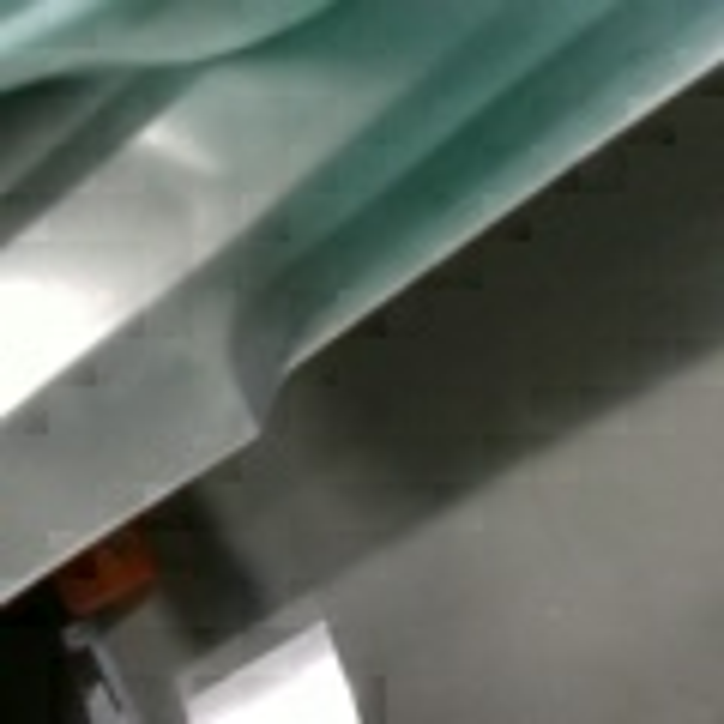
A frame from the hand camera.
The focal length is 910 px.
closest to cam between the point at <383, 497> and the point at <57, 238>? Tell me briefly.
The point at <57, 238> is closer.
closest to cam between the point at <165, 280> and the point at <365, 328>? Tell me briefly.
The point at <165, 280> is closer.
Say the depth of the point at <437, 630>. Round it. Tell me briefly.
Its depth is about 19 cm.
